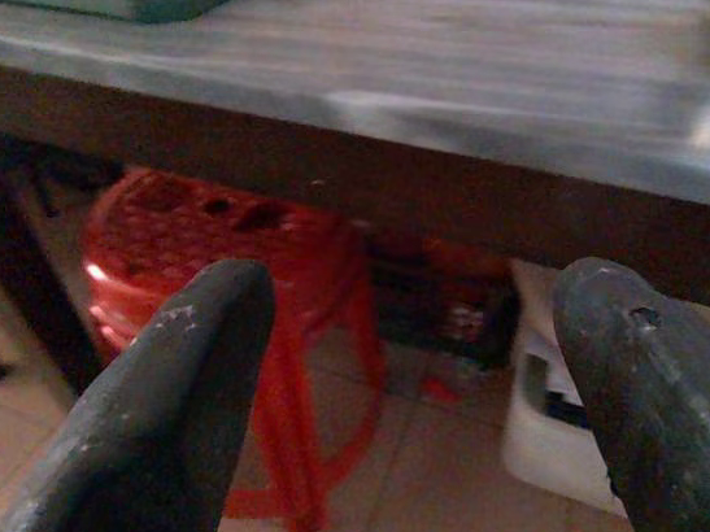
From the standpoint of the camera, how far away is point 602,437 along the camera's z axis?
8.1cm

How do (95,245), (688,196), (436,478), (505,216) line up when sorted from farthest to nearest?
(436,478) > (95,245) > (505,216) > (688,196)

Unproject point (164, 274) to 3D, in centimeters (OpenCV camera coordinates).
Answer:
(-17.2, 0.7, 49.0)

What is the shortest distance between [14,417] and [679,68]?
3.390ft

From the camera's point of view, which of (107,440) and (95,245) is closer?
(107,440)

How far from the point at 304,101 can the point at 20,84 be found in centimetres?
16.7

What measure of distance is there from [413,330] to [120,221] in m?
0.55

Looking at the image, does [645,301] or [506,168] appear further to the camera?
[506,168]

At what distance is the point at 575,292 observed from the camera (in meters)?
0.09

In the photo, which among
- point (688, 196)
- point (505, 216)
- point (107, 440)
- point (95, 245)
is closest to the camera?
point (107, 440)

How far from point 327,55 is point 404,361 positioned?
2.510 ft

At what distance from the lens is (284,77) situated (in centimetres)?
22.8

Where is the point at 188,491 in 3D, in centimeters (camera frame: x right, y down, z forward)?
(-2.0, 2.7, 6.6)

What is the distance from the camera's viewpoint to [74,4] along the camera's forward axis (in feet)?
0.94

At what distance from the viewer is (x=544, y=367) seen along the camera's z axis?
68.6 cm

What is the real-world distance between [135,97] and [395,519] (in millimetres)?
709

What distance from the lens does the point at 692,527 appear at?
0.195ft

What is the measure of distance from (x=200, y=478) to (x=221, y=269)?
34mm

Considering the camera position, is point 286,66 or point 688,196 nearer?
point 688,196

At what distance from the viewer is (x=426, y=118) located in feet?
0.66

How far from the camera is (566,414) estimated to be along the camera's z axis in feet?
2.11

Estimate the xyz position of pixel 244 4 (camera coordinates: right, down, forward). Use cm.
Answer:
(-6.2, -14.8, 30.1)

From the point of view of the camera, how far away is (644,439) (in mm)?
68
